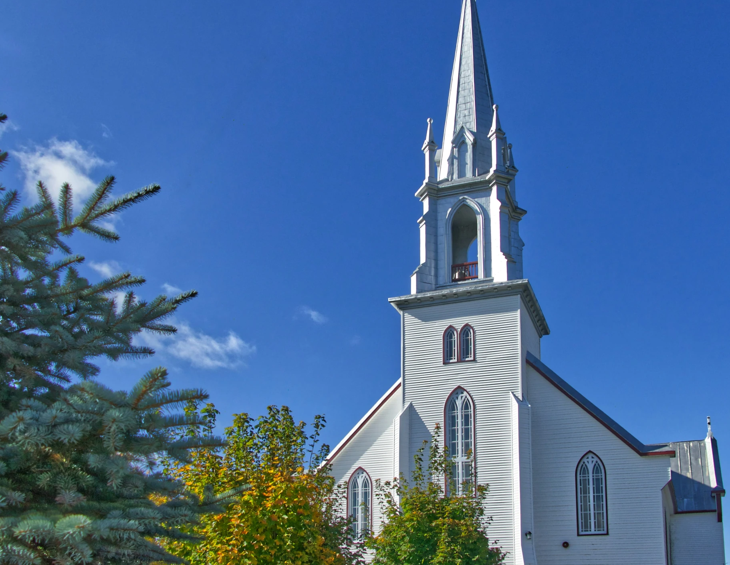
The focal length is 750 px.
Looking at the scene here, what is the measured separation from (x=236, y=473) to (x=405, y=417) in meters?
12.5

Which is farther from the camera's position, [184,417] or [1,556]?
[184,417]

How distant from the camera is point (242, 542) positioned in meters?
13.9

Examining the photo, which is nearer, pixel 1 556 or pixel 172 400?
pixel 1 556

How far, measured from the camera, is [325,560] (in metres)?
14.7

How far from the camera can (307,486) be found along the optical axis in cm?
1521

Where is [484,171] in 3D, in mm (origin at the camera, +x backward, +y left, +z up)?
(-30614, -4907, 4524)

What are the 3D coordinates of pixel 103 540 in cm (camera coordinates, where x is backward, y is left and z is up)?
(-598, 209, -206)

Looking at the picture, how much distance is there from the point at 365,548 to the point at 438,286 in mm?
10852

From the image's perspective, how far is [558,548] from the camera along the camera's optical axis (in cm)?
2476

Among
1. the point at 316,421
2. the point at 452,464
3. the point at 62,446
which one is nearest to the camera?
the point at 62,446

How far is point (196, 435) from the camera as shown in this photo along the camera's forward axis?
24.2 ft

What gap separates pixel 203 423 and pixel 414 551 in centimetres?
1511

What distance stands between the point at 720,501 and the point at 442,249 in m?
16.0

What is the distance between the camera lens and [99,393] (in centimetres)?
598

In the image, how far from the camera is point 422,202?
101ft

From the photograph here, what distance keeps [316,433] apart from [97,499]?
11.7 metres

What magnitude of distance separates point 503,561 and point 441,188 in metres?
14.3

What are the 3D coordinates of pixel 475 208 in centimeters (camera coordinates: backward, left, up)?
(-2963, -438, 293)

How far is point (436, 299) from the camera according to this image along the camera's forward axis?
28.3m

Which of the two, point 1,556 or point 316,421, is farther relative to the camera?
point 316,421

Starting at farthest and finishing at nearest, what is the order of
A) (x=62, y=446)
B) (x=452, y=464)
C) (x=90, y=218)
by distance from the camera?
(x=452, y=464) > (x=90, y=218) > (x=62, y=446)

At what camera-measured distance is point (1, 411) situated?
6.86m
